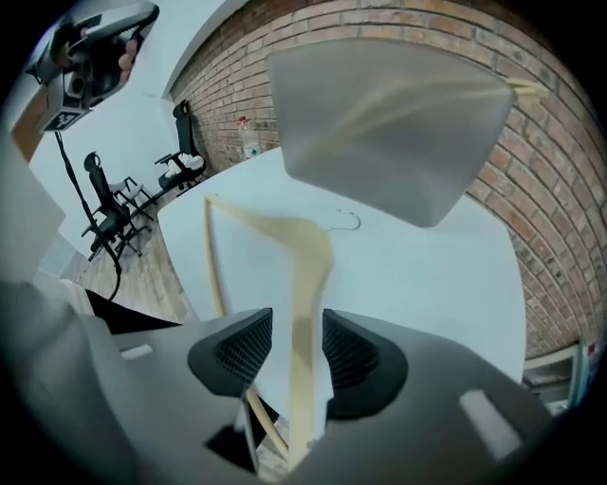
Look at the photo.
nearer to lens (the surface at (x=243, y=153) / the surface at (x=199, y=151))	the surface at (x=243, y=153)
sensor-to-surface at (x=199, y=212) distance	252 mm
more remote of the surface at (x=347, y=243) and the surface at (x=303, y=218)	the surface at (x=303, y=218)
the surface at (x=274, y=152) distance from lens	420 mm
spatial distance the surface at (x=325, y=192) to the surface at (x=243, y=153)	972 mm
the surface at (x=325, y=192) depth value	264 mm
